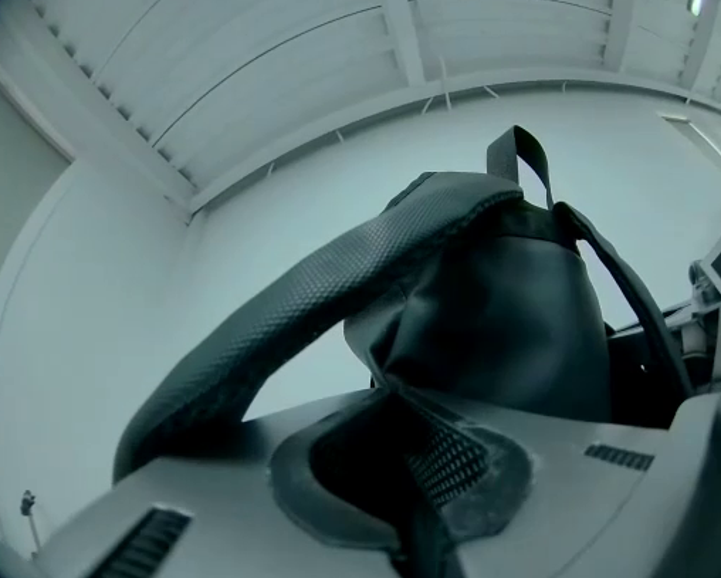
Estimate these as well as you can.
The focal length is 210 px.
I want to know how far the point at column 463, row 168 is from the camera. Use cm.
80.5 cm.
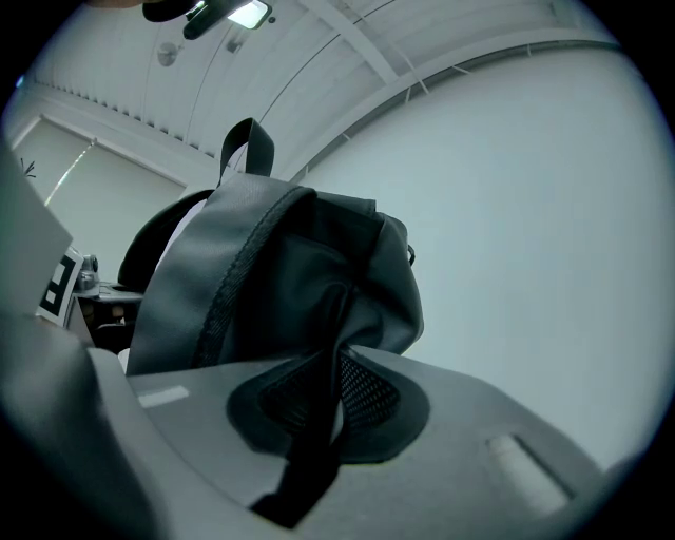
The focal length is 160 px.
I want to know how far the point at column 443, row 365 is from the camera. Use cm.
33.5 cm.
